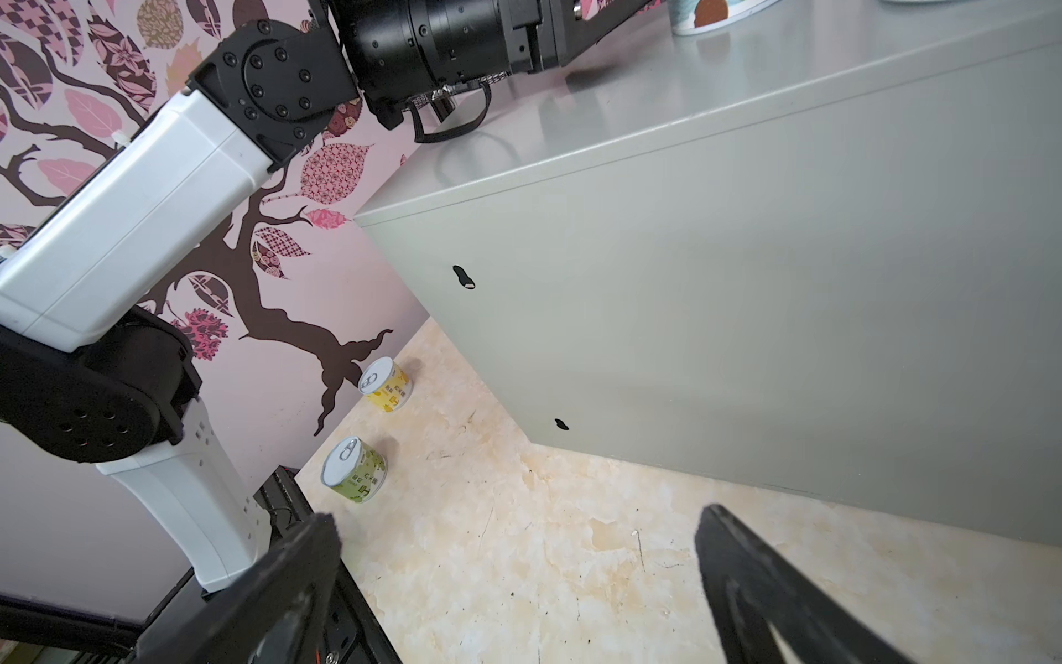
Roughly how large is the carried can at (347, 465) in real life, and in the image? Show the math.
Physical span ≈ 9.1 cm
Opposite edges: (330, 453), (378, 488)
Span in the image = √((378 − 330)² + (488 − 453)²) = 59 px
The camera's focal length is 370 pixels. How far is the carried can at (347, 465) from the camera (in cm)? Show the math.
Depth = focal length × physical span ÷ span in the image = 370 × 9.1 ÷ 59 = 57.1 cm
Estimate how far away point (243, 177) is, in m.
0.232
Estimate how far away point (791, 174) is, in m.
0.157
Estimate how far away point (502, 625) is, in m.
0.383
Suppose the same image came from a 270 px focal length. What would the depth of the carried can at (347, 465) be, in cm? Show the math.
Depth = focal length × physical span ÷ span in the image = 270 × 9.1 ÷ 59 = 41.6 cm
